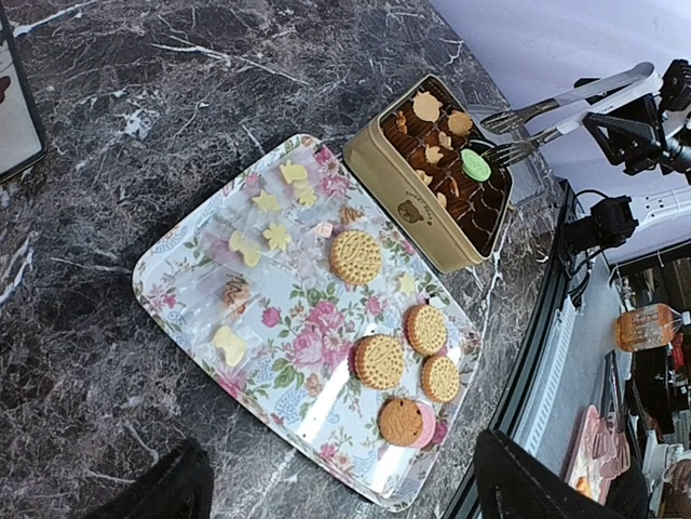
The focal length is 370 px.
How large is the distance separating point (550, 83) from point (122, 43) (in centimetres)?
81.5

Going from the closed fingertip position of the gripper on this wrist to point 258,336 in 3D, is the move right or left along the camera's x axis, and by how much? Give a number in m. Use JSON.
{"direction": "left", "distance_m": 0.059}

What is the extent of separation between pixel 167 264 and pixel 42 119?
15.6 cm

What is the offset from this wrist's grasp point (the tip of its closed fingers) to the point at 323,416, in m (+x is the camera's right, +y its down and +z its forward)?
(-0.013, 0.066, 0.178)

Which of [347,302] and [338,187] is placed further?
[338,187]

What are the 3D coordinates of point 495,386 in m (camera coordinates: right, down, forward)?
(0.191, 0.150, 0.401)

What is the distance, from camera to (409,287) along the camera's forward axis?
0.356 meters

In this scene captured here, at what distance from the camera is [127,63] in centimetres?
25.6

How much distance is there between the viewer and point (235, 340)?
0.815ft

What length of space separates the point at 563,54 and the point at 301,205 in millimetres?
723

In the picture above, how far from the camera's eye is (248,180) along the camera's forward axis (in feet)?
0.930

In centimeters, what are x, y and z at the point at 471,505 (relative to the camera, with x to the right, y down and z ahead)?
(15.0, 27.1, 33.2)

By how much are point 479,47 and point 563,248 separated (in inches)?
19.43

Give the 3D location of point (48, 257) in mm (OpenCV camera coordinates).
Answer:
(-190, -2, 193)

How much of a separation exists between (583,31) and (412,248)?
66.5 centimetres

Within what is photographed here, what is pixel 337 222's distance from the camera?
32.9 centimetres

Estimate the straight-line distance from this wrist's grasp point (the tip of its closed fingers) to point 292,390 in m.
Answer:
0.179

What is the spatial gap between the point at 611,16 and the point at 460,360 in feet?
2.476

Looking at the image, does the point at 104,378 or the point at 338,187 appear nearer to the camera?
the point at 104,378

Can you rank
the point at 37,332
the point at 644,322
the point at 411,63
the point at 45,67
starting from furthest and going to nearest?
the point at 644,322
the point at 411,63
the point at 45,67
the point at 37,332

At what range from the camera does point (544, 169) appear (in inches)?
27.43

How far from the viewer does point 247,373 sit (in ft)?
0.812

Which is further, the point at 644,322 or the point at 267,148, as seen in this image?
the point at 644,322

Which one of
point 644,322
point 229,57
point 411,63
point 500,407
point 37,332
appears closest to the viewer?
point 37,332

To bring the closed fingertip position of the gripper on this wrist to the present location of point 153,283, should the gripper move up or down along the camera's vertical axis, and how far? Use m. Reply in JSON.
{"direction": "up", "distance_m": 0.039}

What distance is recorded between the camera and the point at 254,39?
34.2 cm

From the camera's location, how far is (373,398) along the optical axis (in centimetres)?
29.9
